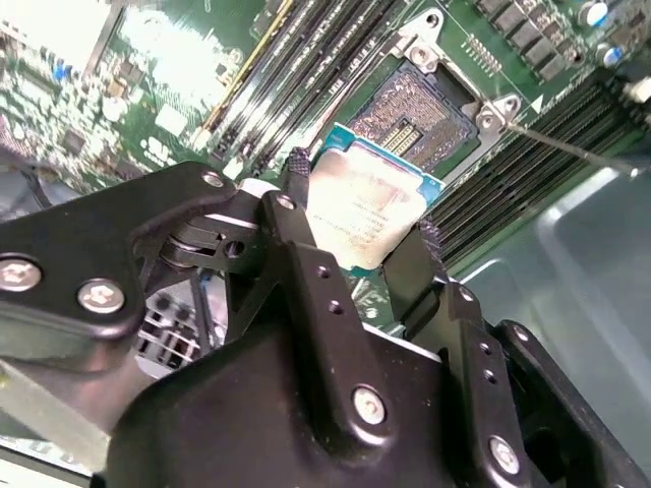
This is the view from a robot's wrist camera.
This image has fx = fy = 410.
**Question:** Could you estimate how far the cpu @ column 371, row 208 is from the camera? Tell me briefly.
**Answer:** It's roughly 14.3 centimetres from the lens.

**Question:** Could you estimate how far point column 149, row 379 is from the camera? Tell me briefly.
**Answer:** It's roughly 6.4 centimetres from the lens.

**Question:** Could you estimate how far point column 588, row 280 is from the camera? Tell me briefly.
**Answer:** It's roughly 18.4 centimetres from the lens.

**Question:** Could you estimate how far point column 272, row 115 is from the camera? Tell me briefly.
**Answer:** It's roughly 19.8 centimetres from the lens.

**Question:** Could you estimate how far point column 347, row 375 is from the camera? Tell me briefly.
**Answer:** It's roughly 6.4 centimetres from the lens.

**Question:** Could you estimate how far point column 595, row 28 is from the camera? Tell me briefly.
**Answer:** It's roughly 17.3 centimetres from the lens.

